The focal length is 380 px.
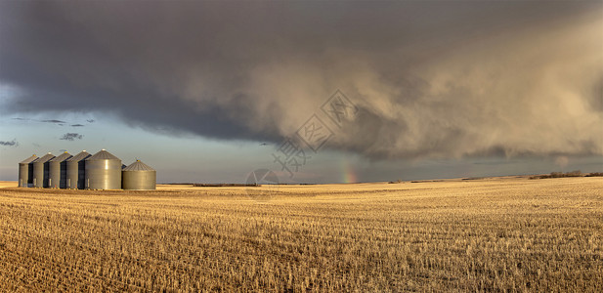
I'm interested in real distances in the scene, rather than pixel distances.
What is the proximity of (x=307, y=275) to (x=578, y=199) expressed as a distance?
33138 mm

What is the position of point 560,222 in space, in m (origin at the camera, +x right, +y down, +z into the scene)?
(12.73, 3.72, 18.58)

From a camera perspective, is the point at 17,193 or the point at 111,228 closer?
the point at 111,228

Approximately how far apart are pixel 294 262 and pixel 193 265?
9.47 ft

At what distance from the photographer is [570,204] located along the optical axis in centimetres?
2839

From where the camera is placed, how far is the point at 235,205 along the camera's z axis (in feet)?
106

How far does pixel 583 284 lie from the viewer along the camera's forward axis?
8.70 metres

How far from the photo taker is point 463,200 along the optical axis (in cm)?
3625

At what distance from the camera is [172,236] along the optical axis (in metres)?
15.4

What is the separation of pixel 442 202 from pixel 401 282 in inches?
1088

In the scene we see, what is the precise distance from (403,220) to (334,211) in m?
7.33

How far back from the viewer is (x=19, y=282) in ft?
29.6

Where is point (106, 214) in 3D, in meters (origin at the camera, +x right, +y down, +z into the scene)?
(-11.85, 4.12, 22.91)

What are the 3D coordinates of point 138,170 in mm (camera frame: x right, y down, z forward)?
(-28562, 4190, 66125)

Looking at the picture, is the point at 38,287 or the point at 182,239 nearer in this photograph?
the point at 38,287

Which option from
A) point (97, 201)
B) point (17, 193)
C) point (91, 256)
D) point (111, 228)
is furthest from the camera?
point (17, 193)

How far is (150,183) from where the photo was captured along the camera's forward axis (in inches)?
2672

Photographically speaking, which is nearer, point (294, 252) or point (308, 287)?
point (308, 287)

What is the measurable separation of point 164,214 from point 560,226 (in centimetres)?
2133

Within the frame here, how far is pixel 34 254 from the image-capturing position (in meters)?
12.0

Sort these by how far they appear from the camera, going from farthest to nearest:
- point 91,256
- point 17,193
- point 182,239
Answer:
1. point 17,193
2. point 182,239
3. point 91,256

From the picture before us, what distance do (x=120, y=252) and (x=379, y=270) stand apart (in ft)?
27.1

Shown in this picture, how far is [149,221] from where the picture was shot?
1991cm
